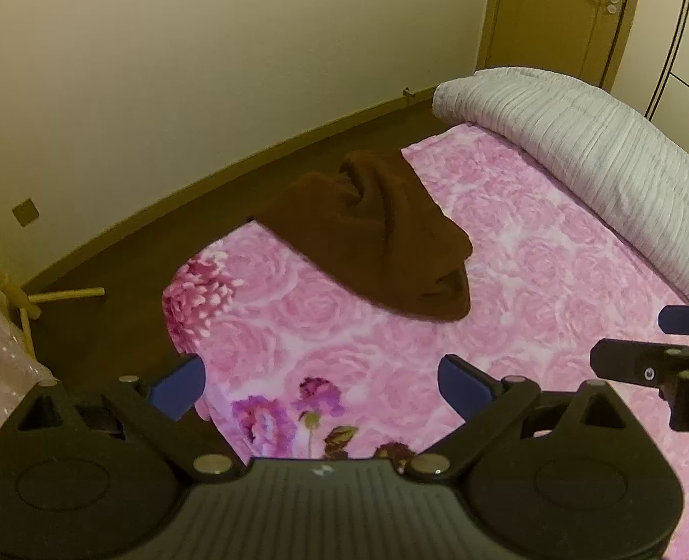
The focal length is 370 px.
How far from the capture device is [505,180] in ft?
2.313

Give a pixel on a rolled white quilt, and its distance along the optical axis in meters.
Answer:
[602,160], 0.639 meters

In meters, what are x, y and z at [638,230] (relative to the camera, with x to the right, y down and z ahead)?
(0.607, -0.104, 0.612)

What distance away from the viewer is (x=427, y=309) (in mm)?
517

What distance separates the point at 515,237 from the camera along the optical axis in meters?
0.630

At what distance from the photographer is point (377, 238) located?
0.553 meters

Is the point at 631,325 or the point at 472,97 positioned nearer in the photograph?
the point at 631,325

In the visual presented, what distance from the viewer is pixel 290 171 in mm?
1294

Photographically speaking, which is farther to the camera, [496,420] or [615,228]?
[615,228]

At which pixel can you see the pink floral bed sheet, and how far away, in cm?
(528,299), 56.3 cm

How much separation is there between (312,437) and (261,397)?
0.248 feet

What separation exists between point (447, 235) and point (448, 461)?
0.547m

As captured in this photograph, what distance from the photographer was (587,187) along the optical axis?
66.6cm

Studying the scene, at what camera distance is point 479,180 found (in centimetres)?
69.7

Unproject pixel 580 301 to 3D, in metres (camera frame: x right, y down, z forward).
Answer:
(0.407, 0.034, 0.570)

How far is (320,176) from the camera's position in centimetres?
59.2

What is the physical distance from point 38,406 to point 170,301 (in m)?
0.455

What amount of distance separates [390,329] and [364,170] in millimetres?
278

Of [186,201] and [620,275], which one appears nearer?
[620,275]

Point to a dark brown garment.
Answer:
(378,239)

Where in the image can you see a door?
(563, 10)
